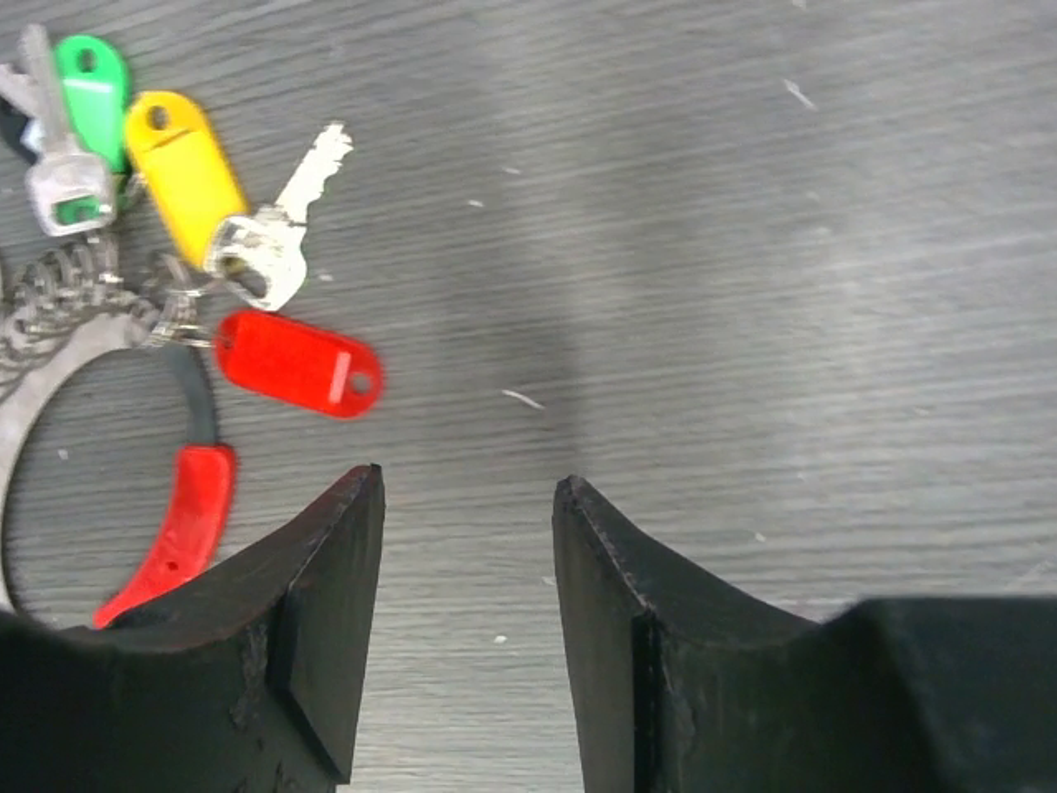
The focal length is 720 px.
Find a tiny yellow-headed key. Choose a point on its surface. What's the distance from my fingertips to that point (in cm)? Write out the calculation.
Where the fingertips would meet: pixel (465, 492), depth ≈ 14.9 cm
Tiny yellow-headed key: pixel (170, 141), depth ≈ 18.4 cm
Ahead = object depth − fingertip depth = 18.4 − 14.9 = 3.5 cm
Right of the fingertips ≈ -7.7 cm
Down from the fingertips ≈ -8.7 cm
Distance = √(ahead² + right² + down²) = √(3.5² + (-7.7)² + (-8.7)²) = 12.1 cm
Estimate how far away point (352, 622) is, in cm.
11.4
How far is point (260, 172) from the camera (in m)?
0.188
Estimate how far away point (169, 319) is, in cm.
20.2
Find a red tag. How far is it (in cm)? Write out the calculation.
Position in the image: (291, 362)
Edge pixels: (217, 336), (380, 391)
Apparent span = √((380 − 217)² + (391 − 336)²) = 172 px
Real span ≈ 4.9 cm
Distance = focal length × real span / apparent span = 720 × 4.9 / 172 = 20.5 cm
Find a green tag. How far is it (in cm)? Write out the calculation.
Position in the image: (93, 66)
Edge pixels: (67, 111), (129, 97)
Apparent span = √((129 − 67)² + (111 − 97)²) = 64 px
Real span ≈ 1.7 cm
Distance = focal length × real span / apparent span = 720 × 1.7 / 64 = 19.1 cm
